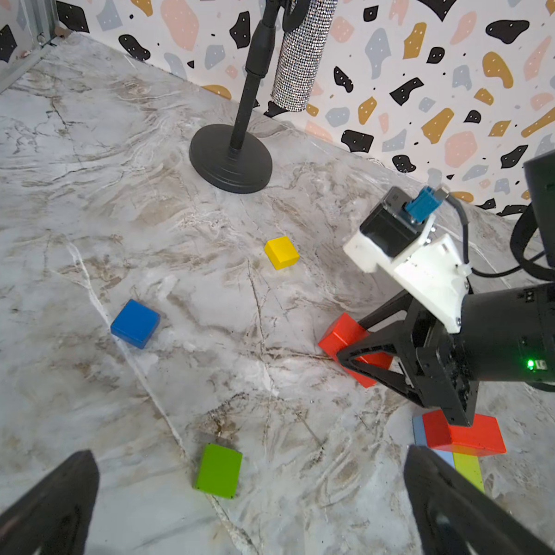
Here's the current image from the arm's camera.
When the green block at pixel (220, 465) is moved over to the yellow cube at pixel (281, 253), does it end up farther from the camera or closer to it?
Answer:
farther
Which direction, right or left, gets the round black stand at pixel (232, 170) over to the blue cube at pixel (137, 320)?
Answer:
left
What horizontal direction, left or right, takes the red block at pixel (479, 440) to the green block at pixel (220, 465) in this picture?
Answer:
left
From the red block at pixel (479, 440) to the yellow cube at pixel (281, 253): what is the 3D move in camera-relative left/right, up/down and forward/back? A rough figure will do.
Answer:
left: 17 cm, up: 16 cm, forward: 8 cm
